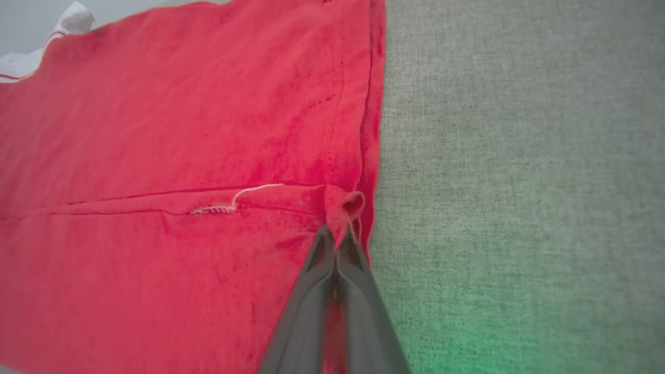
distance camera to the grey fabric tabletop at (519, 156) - 9 cm
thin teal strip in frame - NO
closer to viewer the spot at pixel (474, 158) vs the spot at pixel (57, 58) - the spot at pixel (474, 158)
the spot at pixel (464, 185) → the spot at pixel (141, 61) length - 21 cm
